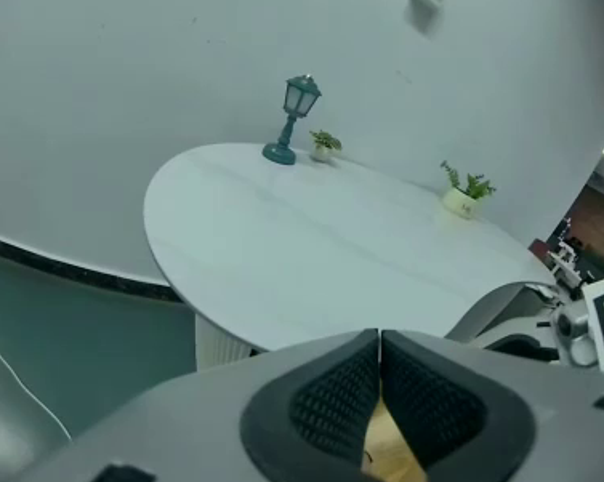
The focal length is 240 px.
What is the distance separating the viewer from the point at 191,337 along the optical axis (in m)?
0.965

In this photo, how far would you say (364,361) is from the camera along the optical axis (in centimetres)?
9.2

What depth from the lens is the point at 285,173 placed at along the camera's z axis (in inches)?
19.41

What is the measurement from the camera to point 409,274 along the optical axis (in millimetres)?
338

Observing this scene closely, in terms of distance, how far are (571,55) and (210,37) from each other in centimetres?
152.5

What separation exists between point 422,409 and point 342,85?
740 millimetres

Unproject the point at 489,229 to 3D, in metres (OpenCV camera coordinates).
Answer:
(0.706, -0.028, 0.739)

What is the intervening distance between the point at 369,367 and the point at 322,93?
2.311ft

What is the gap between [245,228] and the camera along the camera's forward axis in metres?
0.313

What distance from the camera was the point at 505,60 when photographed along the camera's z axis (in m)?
0.532

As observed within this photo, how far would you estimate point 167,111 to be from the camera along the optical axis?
0.607 meters

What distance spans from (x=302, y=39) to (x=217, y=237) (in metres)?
0.576

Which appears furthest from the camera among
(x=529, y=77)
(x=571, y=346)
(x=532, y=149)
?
(x=532, y=149)

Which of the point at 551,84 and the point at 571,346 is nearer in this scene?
the point at 571,346

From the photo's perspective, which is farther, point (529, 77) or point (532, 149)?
point (532, 149)

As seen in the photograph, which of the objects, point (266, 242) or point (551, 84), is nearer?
point (266, 242)

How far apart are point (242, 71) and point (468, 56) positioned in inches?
28.71

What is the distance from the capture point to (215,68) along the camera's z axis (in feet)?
1.820

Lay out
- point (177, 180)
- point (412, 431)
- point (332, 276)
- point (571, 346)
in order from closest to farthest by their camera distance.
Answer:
point (412, 431) → point (571, 346) → point (332, 276) → point (177, 180)

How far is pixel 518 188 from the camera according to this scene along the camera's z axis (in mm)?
934

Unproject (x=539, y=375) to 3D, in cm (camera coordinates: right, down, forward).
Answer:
(6.4, 4.3, 4.4)

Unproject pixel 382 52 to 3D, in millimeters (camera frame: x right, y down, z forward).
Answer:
(197, -547, 547)

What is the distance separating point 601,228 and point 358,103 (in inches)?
277.02
